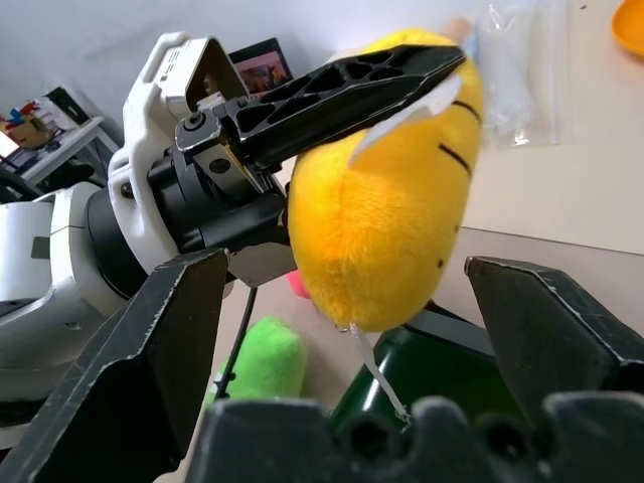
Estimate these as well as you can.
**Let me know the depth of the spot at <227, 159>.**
11.8 cm

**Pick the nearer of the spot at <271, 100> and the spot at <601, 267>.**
the spot at <271, 100>

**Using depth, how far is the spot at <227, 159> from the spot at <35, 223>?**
7.4 cm

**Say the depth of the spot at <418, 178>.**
10.1 cm

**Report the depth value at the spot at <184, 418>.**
7.1 cm

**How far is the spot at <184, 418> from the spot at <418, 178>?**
7.5 cm

